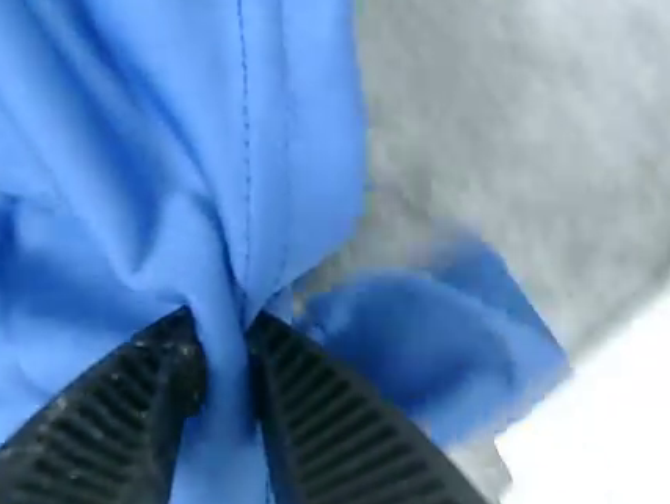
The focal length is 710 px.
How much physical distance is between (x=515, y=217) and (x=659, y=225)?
0.122 ft

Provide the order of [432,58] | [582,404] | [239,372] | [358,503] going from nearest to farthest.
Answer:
[358,503]
[239,372]
[432,58]
[582,404]

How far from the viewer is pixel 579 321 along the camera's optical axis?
20.9 cm

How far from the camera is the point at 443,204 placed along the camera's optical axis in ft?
0.627

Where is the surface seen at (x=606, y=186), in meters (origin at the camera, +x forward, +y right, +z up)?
(0.190, 0.069, 0.017)

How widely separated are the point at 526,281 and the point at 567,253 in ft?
0.043

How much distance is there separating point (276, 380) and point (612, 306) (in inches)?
4.98

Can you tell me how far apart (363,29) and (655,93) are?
7.2 cm

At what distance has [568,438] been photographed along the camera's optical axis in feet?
0.751

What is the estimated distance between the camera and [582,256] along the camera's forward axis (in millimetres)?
200

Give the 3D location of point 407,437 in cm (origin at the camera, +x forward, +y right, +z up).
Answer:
(9.9, 1.0, -2.5)

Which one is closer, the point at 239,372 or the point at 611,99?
the point at 239,372

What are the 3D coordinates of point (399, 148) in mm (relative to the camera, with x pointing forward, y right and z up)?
(183, 16, 26)

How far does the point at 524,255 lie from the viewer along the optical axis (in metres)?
0.199

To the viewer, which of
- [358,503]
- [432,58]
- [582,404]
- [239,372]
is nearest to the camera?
[358,503]

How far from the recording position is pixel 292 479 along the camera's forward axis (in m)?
0.094

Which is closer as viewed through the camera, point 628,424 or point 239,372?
point 239,372

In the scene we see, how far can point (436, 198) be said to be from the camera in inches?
7.49

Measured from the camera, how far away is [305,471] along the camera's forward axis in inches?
3.73

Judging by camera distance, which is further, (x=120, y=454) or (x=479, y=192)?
(x=479, y=192)

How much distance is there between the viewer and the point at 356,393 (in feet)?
0.357

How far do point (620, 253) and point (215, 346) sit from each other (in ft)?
0.399
